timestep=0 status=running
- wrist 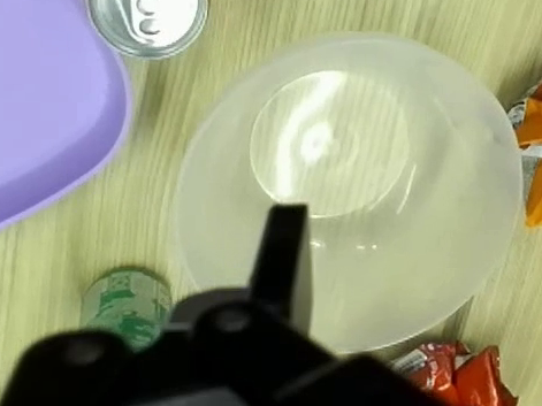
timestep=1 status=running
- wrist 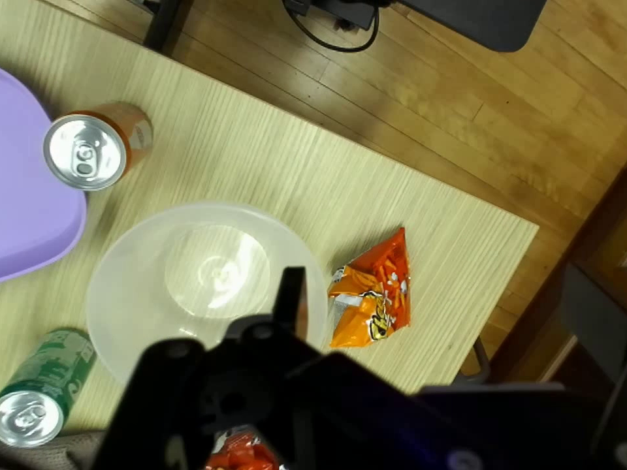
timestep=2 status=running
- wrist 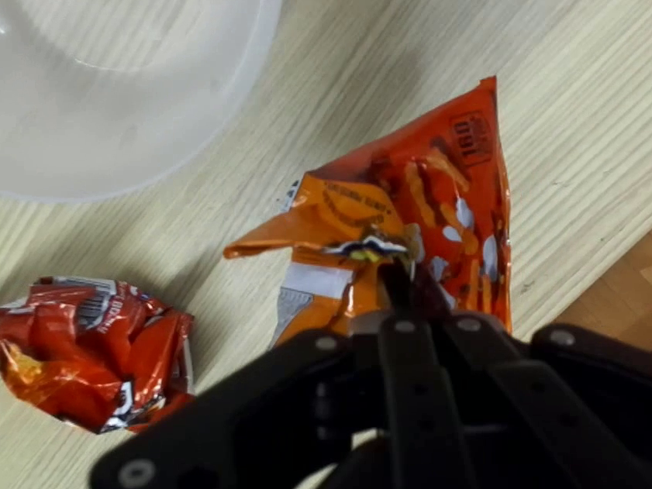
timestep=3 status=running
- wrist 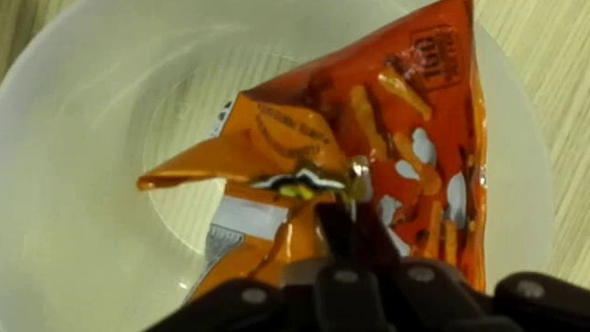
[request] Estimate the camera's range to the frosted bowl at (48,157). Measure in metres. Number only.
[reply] 0.244
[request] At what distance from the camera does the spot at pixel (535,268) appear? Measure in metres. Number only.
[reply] 0.239
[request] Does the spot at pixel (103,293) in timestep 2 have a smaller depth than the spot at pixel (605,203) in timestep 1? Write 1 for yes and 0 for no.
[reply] 1
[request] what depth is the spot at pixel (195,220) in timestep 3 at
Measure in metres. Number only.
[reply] 0.315
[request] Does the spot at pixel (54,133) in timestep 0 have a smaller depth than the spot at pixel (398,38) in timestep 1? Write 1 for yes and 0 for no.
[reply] 1
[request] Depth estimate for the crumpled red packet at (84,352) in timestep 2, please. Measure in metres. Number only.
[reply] 0.304
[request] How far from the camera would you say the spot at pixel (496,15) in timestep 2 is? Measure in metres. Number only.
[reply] 0.289
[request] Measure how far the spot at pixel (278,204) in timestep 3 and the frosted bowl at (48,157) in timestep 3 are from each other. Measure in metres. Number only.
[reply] 0.121
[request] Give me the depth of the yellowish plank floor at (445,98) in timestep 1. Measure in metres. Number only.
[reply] 1.200
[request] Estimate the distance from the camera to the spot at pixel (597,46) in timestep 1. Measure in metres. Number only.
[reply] 1.203
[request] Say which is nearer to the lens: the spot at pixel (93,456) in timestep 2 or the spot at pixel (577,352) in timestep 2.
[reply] spot at pixel (577,352) in timestep 2
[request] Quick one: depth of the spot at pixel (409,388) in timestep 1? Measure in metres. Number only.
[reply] 0.583
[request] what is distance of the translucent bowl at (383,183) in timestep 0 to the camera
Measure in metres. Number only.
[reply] 0.565
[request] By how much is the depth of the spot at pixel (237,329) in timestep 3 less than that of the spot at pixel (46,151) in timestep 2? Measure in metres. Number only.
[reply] 0.160
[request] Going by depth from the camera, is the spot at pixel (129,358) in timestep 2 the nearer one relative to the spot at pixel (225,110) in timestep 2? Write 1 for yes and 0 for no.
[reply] 0
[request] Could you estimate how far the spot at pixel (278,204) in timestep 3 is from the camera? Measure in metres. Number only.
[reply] 0.162
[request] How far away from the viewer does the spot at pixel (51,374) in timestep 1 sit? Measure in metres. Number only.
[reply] 0.423
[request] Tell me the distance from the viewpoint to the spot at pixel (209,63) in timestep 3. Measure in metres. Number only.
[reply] 0.293
